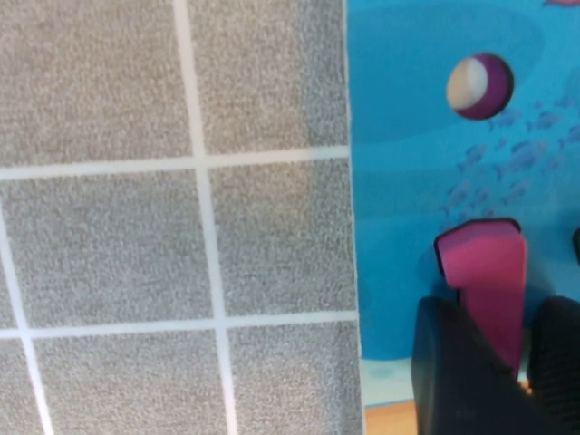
Q1. Find the depth of the blue board at (409, 136). Tell me briefly.
A1. Approximately 108 millimetres.

Q2. I need the actual distance from the blue board at (409, 136) to the surface at (410, 207), not the on-screen one. Tell me briefly.
A2. roughly 14 millimetres

Q3. What's the distance from my viewpoint to the surface at (288, 59)? Tell me briefly.
A3. Looks like 114 millimetres.

Q4. Find the distance between the surface at (230, 93) and the camera. Tell me briefly.
A4. The camera is 116 millimetres from the surface at (230, 93).

